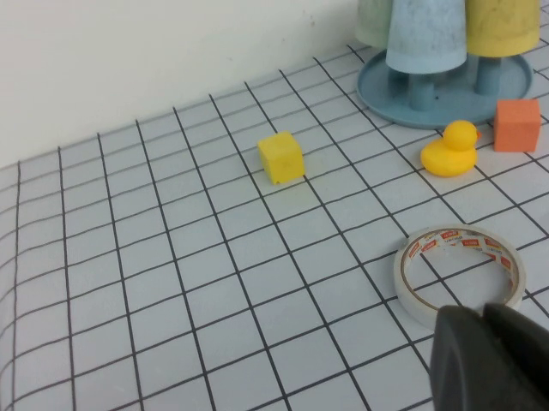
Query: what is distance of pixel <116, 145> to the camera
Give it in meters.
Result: 0.613 metres
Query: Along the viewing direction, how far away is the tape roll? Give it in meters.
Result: 0.405 metres
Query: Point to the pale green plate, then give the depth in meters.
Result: Can't see any pale green plate
